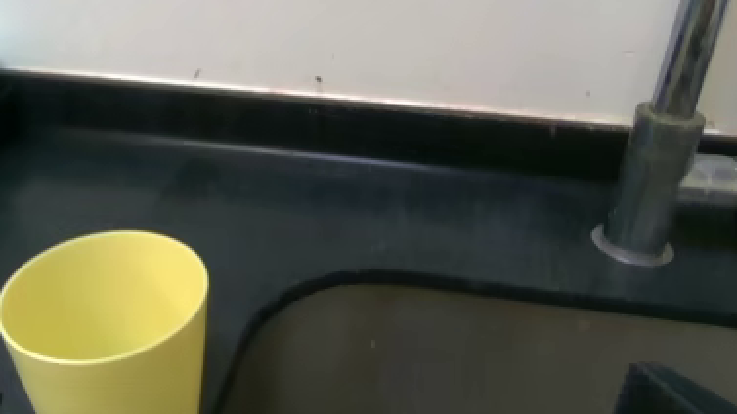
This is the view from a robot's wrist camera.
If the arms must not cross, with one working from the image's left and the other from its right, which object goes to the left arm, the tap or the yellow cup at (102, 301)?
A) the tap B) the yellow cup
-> B
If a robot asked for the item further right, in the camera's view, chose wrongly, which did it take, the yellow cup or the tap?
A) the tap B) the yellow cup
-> B
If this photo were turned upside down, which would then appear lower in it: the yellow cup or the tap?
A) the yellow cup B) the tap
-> B
